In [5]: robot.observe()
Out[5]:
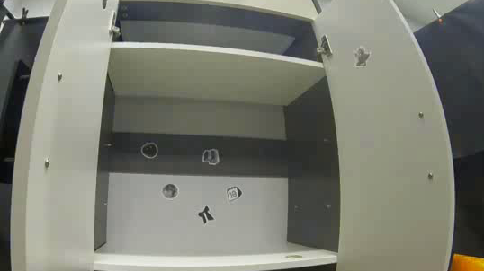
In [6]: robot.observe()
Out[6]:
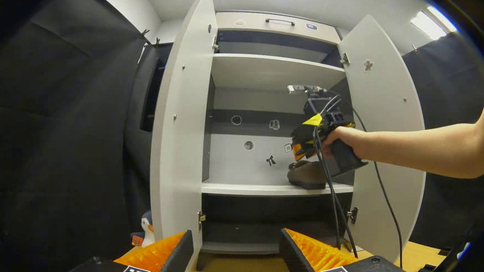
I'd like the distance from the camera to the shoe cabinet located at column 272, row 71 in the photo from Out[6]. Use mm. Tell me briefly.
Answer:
Its depth is about 597 mm.
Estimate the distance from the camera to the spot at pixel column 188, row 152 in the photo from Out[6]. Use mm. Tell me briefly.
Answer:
The depth is 350 mm.
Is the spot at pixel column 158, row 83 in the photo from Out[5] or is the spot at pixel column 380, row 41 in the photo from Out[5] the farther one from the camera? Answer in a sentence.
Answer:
The spot at pixel column 158, row 83 in the photo from Out[5] is further away.
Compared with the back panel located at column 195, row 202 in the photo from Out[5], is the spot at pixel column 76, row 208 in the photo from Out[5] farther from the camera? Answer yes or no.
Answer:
no
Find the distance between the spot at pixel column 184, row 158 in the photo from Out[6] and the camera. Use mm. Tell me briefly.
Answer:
About 316 mm from the camera.
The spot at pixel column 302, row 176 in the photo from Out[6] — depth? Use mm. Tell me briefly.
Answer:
Its depth is about 483 mm.
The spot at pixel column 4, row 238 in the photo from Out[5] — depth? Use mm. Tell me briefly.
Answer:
Roughly 610 mm from the viewpoint.
